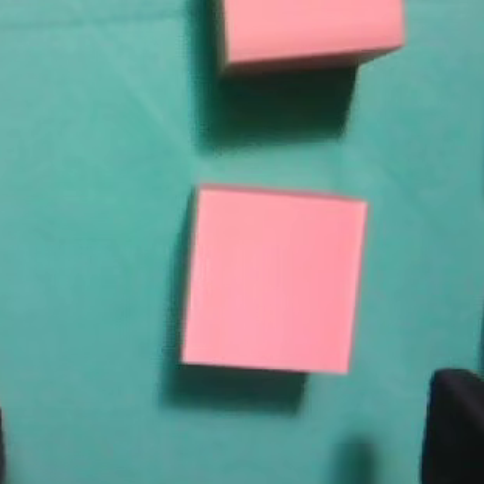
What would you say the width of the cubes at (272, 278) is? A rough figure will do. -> ~3 cm
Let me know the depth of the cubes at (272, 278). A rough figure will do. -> ~14 cm
